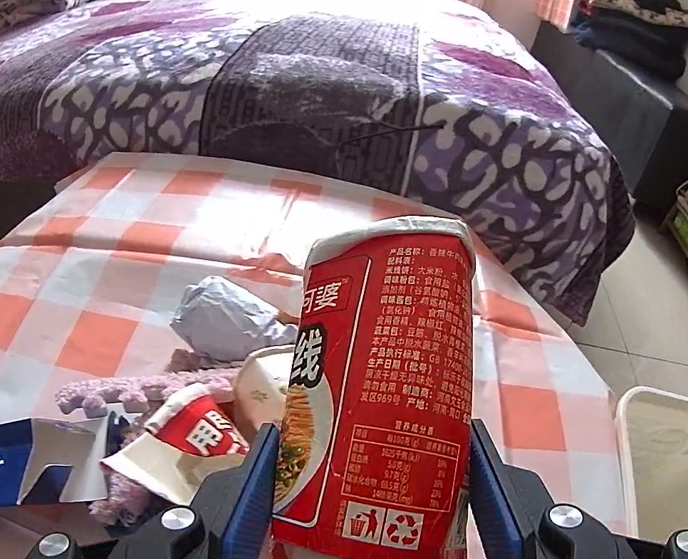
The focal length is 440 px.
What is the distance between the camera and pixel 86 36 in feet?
2.22

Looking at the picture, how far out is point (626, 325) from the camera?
0.77 meters

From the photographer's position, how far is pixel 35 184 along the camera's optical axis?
1.887ft

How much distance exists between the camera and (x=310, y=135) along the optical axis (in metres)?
0.50

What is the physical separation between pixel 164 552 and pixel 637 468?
0.53 m

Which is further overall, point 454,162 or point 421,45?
point 421,45

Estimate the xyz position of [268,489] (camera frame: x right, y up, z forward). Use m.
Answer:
(-0.019, -0.050, 0.096)

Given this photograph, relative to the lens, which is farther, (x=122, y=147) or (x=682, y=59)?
(x=682, y=59)

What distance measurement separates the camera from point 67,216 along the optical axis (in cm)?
39.4

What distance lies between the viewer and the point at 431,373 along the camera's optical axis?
9.5 cm

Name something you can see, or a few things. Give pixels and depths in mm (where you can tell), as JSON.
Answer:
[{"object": "torn red wrapper", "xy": [196, 436], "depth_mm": 190}, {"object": "checked table", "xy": [25, 311], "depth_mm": 309}, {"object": "grey crumpled wrapper", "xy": [221, 318], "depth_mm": 281}, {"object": "red noodle cup", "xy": [382, 396], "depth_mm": 95}, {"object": "blue carton", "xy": [4, 471]}]

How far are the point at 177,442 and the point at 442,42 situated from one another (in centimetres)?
82.6

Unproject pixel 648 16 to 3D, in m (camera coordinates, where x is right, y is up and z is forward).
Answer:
(1.156, 1.089, 1.186)

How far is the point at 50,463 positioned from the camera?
0.19 meters

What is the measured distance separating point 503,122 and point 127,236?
438mm

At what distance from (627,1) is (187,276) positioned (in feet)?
6.03

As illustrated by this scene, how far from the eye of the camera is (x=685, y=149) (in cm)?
90.7

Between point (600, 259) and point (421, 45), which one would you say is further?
point (421, 45)
